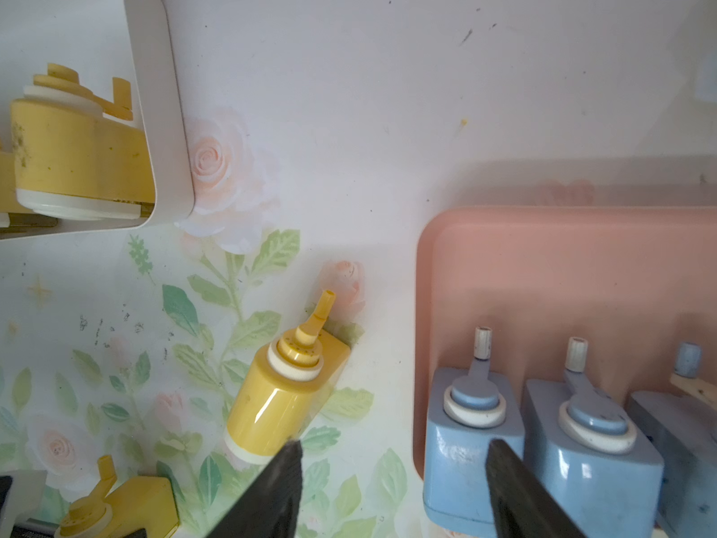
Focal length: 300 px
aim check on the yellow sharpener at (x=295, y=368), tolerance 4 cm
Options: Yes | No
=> No
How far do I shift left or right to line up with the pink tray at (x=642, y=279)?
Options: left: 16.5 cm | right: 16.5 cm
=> right: 16.5 cm
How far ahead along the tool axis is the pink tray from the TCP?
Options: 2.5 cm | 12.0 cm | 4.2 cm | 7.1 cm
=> 12.0 cm
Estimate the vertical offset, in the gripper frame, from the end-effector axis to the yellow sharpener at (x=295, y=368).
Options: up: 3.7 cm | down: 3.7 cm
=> down: 3.7 cm
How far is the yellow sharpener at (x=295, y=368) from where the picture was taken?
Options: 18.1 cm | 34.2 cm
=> 18.1 cm
